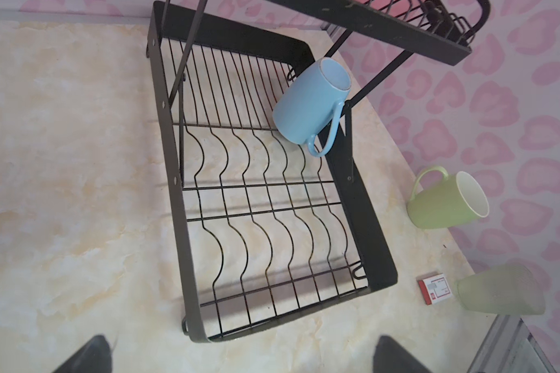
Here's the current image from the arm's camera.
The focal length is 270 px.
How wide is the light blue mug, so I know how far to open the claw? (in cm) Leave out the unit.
8.5
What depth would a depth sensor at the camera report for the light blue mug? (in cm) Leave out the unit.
39.2
